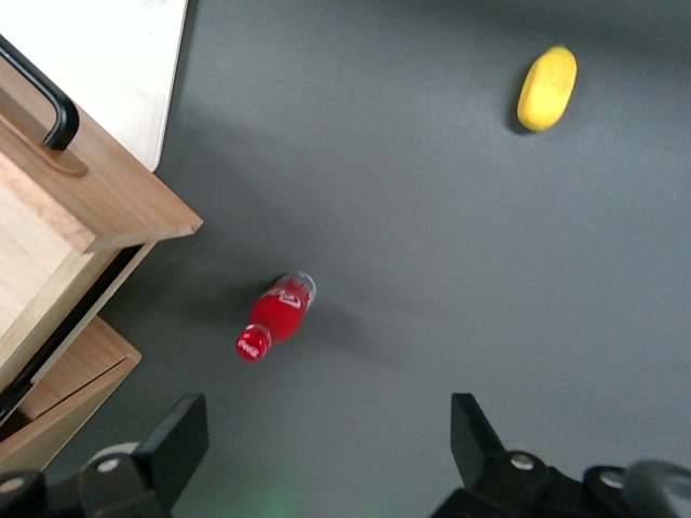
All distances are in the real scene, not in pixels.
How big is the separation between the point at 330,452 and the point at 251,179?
40.2 centimetres

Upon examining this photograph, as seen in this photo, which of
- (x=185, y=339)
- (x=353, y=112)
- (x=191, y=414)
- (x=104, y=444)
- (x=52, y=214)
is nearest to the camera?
(x=191, y=414)

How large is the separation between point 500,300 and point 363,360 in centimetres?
19.8

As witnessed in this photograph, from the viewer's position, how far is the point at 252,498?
0.63 meters

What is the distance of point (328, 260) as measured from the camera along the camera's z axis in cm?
54.3

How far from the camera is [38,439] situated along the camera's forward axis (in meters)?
0.43

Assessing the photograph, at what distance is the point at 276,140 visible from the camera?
0.52 m

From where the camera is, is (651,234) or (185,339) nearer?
(651,234)

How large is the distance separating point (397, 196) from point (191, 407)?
42.3cm

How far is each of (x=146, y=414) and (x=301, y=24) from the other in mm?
579

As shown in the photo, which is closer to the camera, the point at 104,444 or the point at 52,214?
the point at 52,214

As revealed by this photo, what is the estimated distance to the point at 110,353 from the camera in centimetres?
56.0

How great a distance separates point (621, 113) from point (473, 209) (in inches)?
7.87

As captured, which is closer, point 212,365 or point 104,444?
point 212,365

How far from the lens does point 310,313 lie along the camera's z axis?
22.05 inches

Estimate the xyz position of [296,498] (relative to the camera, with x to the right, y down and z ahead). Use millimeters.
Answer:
(-81, 360, 622)

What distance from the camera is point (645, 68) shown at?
0.47 metres

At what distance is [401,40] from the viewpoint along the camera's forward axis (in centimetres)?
48.3

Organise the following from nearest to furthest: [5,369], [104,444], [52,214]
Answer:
1. [52,214]
2. [5,369]
3. [104,444]

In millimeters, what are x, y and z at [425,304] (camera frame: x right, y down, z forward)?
(99, 59, 545)

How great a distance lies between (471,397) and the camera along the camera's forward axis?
0.13 m

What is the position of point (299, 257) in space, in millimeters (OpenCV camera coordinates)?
(-66, -3, 546)

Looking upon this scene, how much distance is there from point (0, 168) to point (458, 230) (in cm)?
44.1
